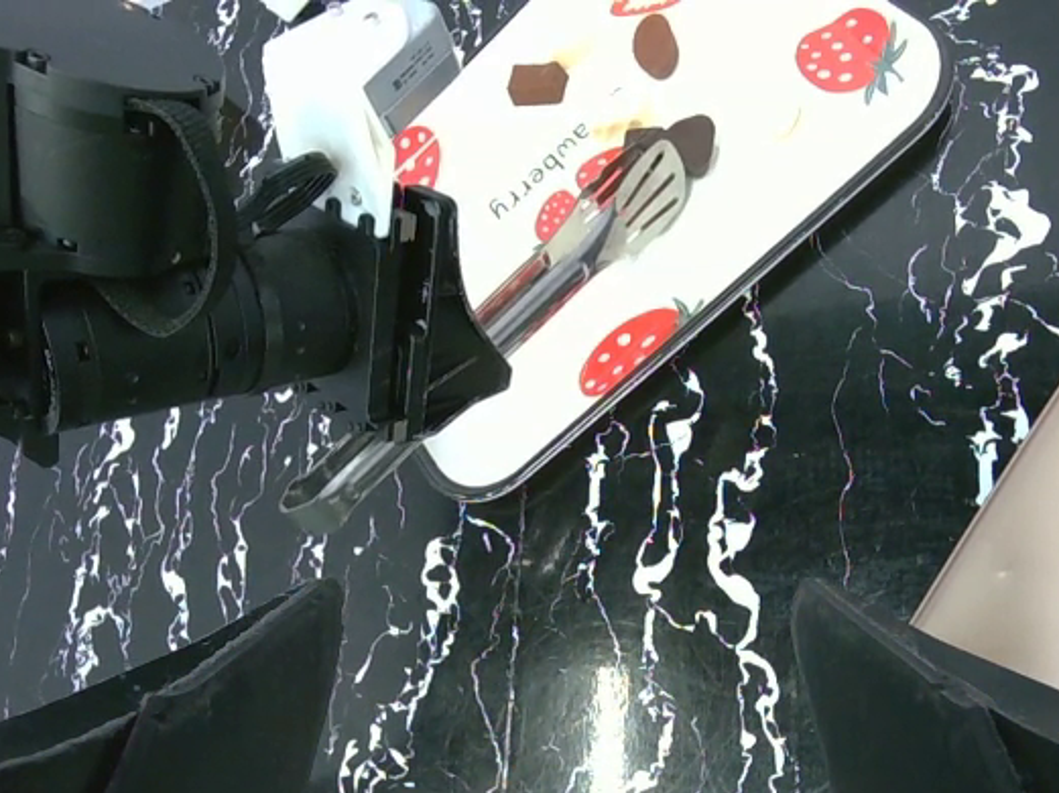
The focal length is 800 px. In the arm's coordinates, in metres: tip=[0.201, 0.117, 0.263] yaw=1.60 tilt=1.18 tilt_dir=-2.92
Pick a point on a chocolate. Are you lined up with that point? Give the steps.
Chocolate: at (535, 82)
Where the gripper would land, going straight down: (798, 668)
Gap right in the picture ≈ -0.127 m
Gap up in the picture ≈ 0.363 m
Picture right, in the arm's axes = (cos(yaw), sin(yaw)) = (cos(1.60), sin(1.60)) = (-0.029, 1.000)
Picture up, in the arm's axes = (-sin(yaw), cos(yaw)) = (-1.000, -0.029)
Move = gap right × picture right + gap up × picture up = -0.127 × (-0.029, 1.000) + 0.363 × (-1.000, -0.029) = (-0.359, -0.138) m
Goal = tip + move = (0.201, 0.117) + (-0.359, -0.138) = (-0.158, -0.021) m
Length of the move = √((-0.359)² + (-0.138)²) = 0.385 m
Lined up (within 0.02 m)? 0.385 ≥ 0.02, so no
